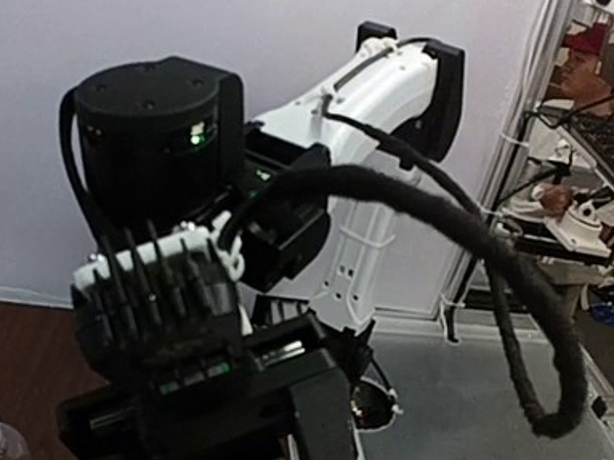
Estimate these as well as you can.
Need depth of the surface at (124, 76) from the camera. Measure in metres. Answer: 0.206 metres
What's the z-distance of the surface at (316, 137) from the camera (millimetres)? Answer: 323 millimetres
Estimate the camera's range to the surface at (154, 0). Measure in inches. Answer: 23.8 inches
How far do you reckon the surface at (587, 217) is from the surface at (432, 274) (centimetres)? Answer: 71.1 centimetres
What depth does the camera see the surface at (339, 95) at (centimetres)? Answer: 36.1 centimetres
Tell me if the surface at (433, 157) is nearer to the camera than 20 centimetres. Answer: no
